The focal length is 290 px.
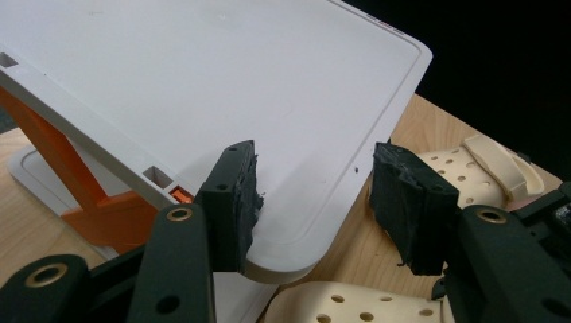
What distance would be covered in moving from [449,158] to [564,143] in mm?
591

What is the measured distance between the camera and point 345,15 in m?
0.248

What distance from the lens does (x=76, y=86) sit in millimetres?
122

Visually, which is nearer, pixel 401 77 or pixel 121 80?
pixel 121 80

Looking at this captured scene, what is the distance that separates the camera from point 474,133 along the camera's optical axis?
1.689 ft

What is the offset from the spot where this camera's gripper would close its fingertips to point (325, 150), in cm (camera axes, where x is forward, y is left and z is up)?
(2.6, -0.9, 0.7)

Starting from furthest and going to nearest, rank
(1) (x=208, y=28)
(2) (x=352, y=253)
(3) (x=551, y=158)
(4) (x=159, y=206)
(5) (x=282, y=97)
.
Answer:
(3) (x=551, y=158) > (2) (x=352, y=253) > (1) (x=208, y=28) > (5) (x=282, y=97) > (4) (x=159, y=206)

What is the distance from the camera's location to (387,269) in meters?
0.299

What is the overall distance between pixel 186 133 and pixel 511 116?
2.783ft

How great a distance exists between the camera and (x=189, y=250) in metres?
0.057

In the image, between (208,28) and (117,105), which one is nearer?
(117,105)

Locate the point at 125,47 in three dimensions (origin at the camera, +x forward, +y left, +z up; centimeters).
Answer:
(14.7, 8.1, 5.8)

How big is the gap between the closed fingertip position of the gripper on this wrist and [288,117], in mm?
44

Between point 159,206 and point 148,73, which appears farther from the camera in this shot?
point 148,73

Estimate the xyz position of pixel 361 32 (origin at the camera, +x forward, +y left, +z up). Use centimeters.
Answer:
(23.3, -6.1, 10.3)

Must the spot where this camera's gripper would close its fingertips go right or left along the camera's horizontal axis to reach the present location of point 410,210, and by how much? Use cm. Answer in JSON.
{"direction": "right", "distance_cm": 2.3}

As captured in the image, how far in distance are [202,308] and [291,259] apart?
53 millimetres

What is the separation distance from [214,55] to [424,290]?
29.4cm

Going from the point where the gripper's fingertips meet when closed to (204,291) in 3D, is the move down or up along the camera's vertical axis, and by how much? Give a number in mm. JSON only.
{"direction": "down", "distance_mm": 20}

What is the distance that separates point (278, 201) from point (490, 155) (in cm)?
30.1

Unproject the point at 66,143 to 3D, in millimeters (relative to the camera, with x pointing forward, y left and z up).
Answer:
(134, 101, 9)

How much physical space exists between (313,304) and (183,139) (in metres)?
0.144

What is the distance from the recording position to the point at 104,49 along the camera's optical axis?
0.142 meters

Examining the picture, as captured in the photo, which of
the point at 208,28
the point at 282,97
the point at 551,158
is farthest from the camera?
the point at 551,158

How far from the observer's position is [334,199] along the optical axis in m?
0.117

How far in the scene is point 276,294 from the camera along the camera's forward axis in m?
0.249

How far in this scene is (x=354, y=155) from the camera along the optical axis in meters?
0.138
